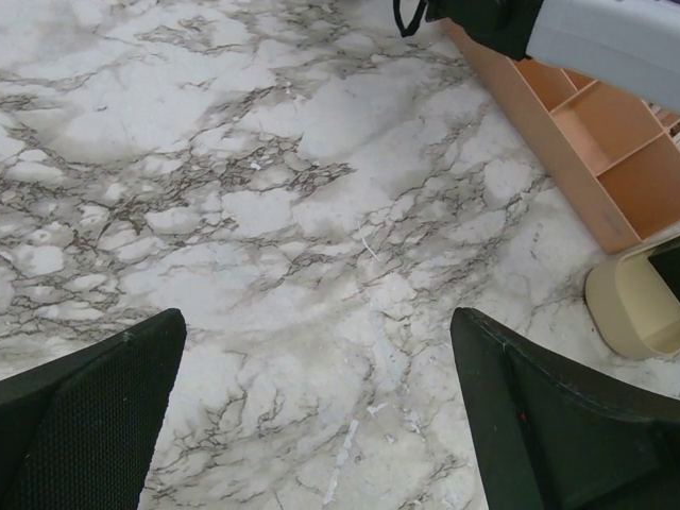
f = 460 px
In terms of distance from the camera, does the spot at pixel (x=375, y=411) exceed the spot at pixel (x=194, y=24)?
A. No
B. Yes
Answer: A
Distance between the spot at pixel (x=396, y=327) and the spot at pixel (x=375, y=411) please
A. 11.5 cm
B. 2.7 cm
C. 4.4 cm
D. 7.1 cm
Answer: D
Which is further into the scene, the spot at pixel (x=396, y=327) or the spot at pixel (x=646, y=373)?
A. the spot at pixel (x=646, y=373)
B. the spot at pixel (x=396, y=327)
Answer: A
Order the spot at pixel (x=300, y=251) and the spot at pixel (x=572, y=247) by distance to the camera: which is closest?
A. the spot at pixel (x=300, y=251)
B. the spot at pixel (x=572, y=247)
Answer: A
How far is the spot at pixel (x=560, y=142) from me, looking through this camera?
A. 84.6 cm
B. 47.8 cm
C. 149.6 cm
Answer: B
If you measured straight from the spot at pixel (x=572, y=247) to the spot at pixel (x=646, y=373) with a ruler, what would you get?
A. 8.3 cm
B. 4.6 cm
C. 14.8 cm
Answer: C
